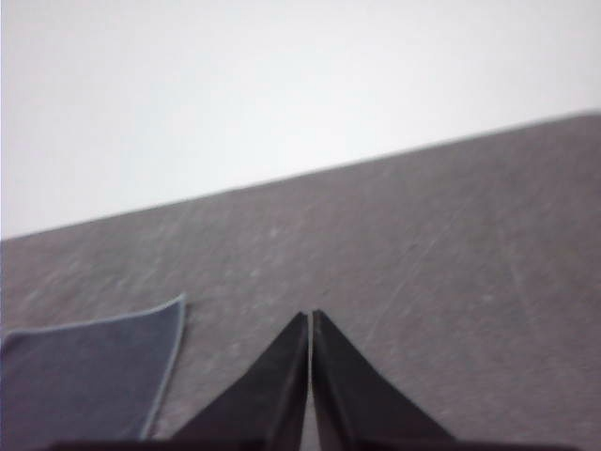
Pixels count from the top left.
Compute the depth of point x=456, y=261 in camera coordinates.
=> approximately 43.6 centimeters
Which is nearer in depth, point x=504, y=403 or point x=381, y=381?
=> point x=381, y=381
Camera distance of point x=285, y=77?
=> approximately 67.3 centimeters
Between point x=285, y=77 and point x=456, y=261, how far is it?
=> approximately 40.6 centimeters
What's the distance from my viewpoint to point x=252, y=222?
=> approximately 62.6 centimeters
Is point x=580, y=24 out past 30 centimeters from the camera? Write 1 for yes and 0 for no.
=> 1
Point x=350, y=313 is how far from the camera?
=> approximately 40.7 centimeters
